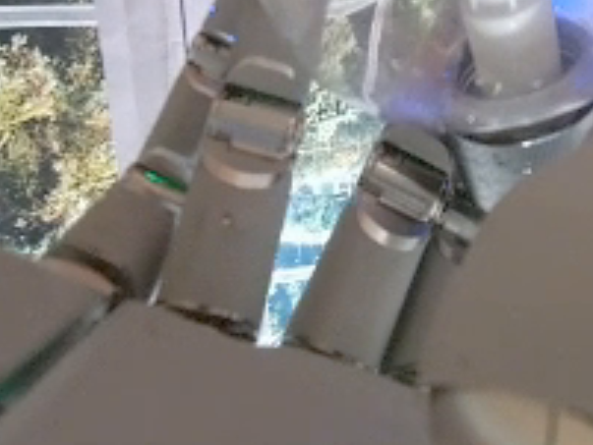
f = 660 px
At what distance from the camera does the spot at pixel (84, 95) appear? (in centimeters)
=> It's roughly 49.0 centimeters from the lens.
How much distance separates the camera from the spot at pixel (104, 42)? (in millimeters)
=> 480 millimeters.
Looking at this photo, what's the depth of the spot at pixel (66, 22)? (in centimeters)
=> Approximately 47.1 centimeters.
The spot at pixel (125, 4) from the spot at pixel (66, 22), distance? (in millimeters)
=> My estimate is 39 millimeters.
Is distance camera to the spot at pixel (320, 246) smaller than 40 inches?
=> Yep.
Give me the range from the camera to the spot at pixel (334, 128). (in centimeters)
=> About 53.2 centimeters from the camera.
